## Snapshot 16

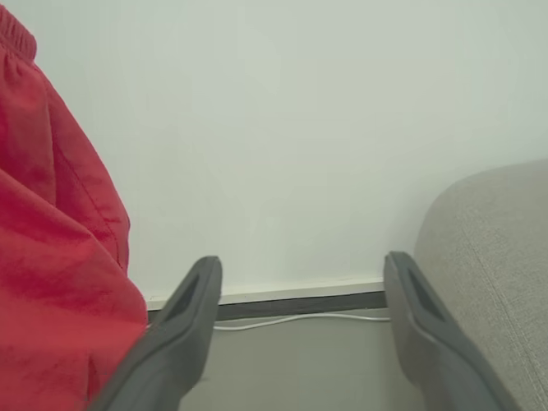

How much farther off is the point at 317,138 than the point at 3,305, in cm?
Approx. 47.4 cm

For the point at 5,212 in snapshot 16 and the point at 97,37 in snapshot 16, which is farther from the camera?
The point at 97,37 in snapshot 16

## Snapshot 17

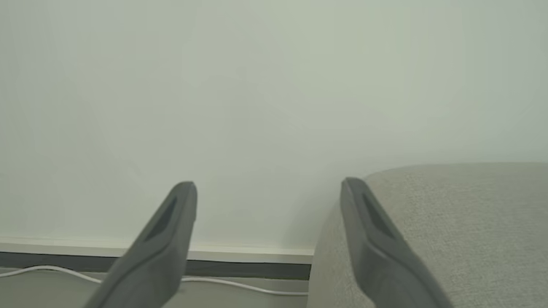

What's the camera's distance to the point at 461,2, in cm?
Approx. 44.3 cm

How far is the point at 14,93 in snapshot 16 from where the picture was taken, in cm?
Approx. 17.3 cm

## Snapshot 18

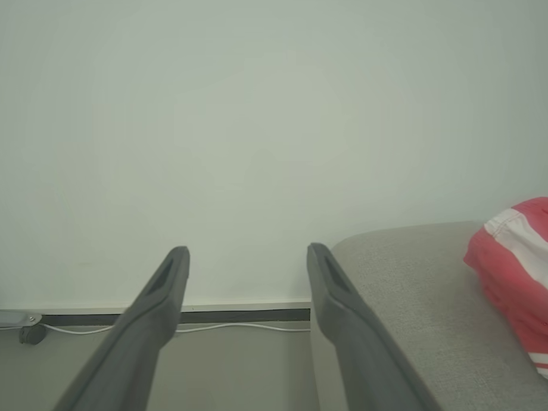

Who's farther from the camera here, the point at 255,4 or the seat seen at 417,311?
The point at 255,4

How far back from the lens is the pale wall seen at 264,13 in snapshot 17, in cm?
Approx. 45.3 cm

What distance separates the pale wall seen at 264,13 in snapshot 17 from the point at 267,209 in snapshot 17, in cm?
Approx. 32.4 cm

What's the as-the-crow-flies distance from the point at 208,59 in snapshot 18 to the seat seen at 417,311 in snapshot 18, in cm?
Approx. 49.6 cm

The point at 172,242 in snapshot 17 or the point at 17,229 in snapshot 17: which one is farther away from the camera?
The point at 17,229 in snapshot 17

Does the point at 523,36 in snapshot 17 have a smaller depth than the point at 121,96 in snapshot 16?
Yes

